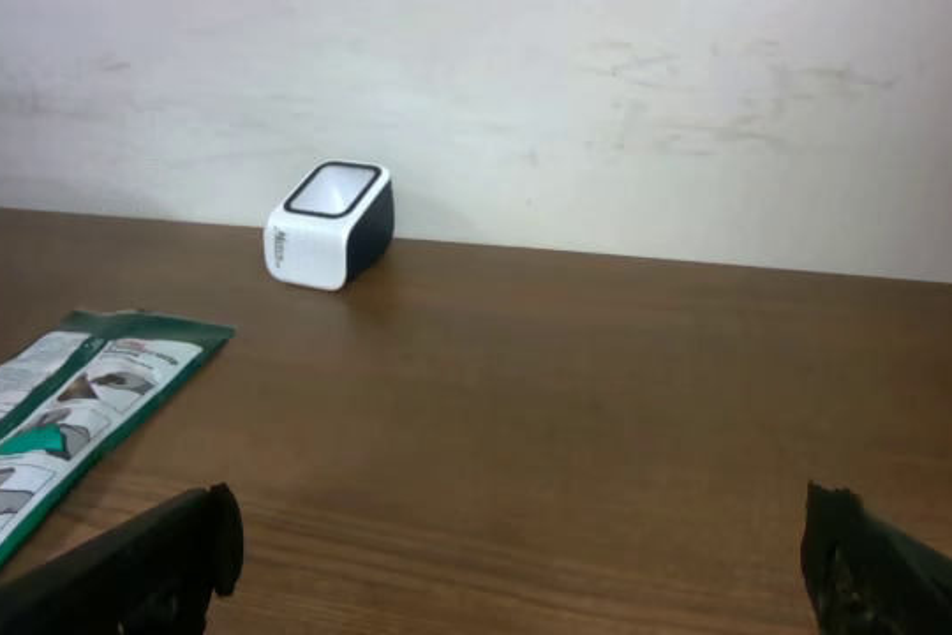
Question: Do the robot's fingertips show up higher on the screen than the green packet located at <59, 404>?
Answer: no

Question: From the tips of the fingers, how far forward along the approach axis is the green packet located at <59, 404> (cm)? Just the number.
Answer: 22.4

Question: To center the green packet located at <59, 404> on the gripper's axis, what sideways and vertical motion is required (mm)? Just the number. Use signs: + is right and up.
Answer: -280, -126

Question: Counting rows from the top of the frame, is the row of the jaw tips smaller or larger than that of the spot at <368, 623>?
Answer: smaller

